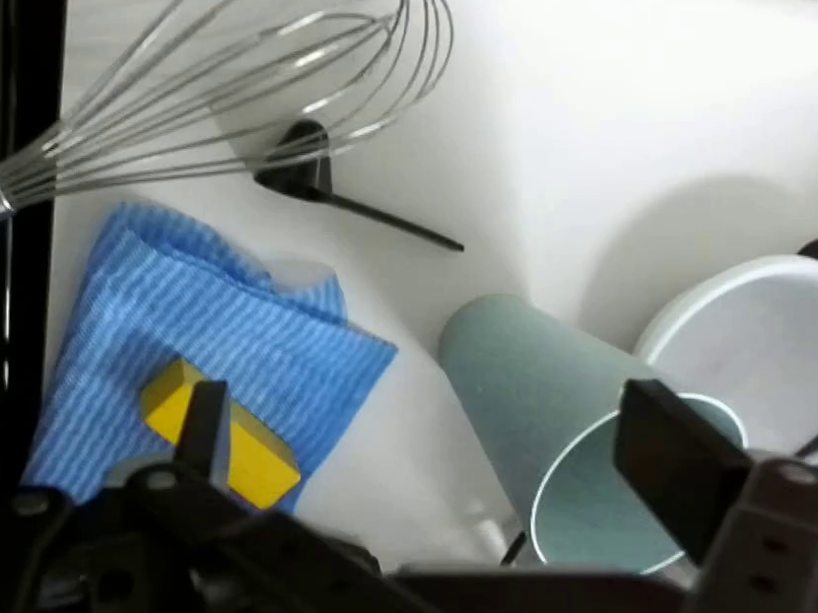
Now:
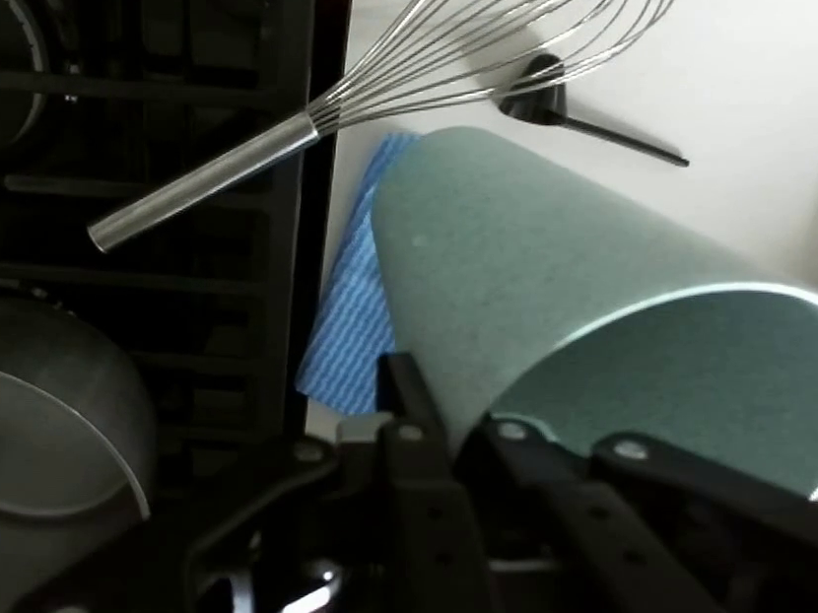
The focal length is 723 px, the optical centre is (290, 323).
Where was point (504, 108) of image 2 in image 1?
[260, 181]
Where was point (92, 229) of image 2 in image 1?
out of view
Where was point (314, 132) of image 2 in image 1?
[6, 204]
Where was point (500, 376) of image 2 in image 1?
moved
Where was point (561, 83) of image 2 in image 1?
[324, 157]
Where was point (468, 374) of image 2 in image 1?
moved
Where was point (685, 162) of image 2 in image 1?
[460, 246]
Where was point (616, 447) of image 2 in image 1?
on the gripper
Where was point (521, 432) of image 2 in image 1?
on the gripper
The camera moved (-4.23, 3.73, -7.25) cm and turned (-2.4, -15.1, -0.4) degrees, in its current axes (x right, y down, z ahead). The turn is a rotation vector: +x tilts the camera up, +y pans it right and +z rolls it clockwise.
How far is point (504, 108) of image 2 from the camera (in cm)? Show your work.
Same point in image 1: (260, 181)
Lens distortion: small
Without the rotation = (260, 181) rotated by (2.4, 15.1, 0.4) degrees = (455, 146)
Disparity in x = 455 - 504 = -49 px
Pixels from centre = 455 - 290 = 165 px
Depth = (focal length · move right - pixels from centre · move ahead) / disparity = (723 · (-4.23) - 165 · (-7.25)) / (-49) = (-3058.29 - (-1196.25)) / (-49) = -1862.04 / (-49) = 38.0 cm
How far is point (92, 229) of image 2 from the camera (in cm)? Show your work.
Same point in image 1: out of view, so can't triangulate
Depth by eye ≈ 36.0 cm
